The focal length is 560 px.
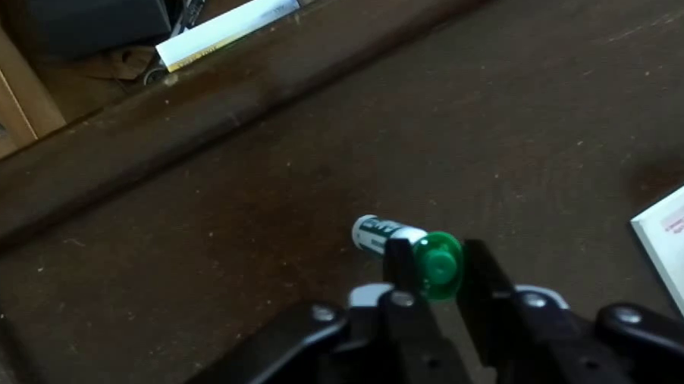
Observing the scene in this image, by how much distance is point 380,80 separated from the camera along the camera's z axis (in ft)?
0.938

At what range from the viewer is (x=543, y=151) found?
296mm

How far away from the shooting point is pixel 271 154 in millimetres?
278

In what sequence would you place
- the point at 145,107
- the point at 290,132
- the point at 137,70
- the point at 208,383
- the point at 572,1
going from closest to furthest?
the point at 208,383 → the point at 145,107 → the point at 290,132 → the point at 572,1 → the point at 137,70

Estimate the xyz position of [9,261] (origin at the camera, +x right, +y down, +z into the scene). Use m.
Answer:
(-0.157, 0.033, 0.260)

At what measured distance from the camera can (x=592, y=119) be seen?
0.300m

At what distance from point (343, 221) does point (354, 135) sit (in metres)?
0.044

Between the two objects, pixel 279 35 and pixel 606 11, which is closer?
pixel 279 35

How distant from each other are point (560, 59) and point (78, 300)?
0.273 metres

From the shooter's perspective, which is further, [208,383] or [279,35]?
[279,35]

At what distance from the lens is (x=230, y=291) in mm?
273

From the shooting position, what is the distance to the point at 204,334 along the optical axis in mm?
271

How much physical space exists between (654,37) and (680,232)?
4.17 inches

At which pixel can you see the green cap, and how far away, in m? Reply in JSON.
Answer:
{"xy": [438, 265], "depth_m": 0.160}

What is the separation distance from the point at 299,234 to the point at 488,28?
0.145m

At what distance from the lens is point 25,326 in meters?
0.260

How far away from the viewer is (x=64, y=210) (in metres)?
0.259

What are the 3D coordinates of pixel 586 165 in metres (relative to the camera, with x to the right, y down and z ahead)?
(0.130, -0.014, 0.299)

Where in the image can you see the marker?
(381, 235)
